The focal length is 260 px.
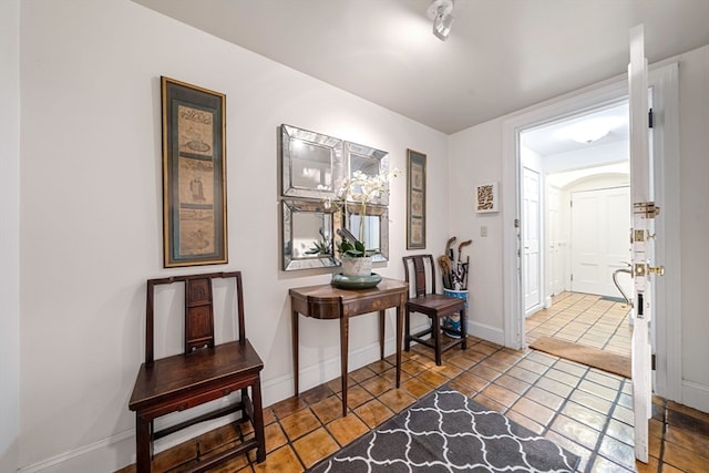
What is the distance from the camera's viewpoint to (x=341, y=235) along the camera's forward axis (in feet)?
6.83

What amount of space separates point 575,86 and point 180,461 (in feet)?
12.5

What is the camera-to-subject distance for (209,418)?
150 cm

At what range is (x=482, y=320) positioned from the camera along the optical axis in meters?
2.96

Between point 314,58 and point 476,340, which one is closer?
point 314,58

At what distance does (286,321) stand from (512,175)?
257 centimetres

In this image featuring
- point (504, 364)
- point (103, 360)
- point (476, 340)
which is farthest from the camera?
point (476, 340)

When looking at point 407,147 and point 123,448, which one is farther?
point 407,147

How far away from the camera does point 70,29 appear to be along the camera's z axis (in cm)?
127

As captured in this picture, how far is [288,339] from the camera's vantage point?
6.34ft

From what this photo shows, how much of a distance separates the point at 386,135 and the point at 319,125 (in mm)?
773

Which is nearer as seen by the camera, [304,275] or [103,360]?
[103,360]

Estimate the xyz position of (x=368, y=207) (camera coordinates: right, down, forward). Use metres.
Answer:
(0.13, -0.26, 2.39)

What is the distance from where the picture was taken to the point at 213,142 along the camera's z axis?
1604 mm

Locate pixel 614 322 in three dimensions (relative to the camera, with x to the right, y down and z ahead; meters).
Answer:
(3.44, 1.14, 3.47)

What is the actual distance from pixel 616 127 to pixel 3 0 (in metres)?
5.17

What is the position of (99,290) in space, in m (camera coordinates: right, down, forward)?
(-1.29, 0.27, 1.32)

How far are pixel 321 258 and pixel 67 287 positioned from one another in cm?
139

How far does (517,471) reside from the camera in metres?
1.31

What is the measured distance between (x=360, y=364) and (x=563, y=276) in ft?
16.4

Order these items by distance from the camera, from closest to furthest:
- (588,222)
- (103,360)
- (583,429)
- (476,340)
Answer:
(103,360) → (583,429) → (476,340) → (588,222)

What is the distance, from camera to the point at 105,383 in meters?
1.33

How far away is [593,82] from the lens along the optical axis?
2.14 meters
